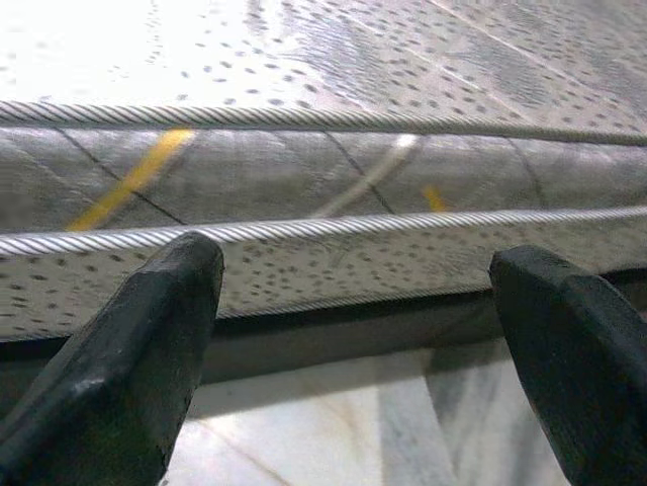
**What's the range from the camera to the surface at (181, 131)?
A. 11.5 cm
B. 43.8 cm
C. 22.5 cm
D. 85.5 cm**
C

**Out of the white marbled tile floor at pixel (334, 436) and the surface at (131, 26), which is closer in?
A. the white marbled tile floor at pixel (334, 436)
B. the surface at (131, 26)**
B

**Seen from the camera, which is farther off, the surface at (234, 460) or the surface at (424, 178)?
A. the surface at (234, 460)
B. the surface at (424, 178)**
A

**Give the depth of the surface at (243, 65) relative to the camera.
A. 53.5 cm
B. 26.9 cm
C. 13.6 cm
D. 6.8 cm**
B

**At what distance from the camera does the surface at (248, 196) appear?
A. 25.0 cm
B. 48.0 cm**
A

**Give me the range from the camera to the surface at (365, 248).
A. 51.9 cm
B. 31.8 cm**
B

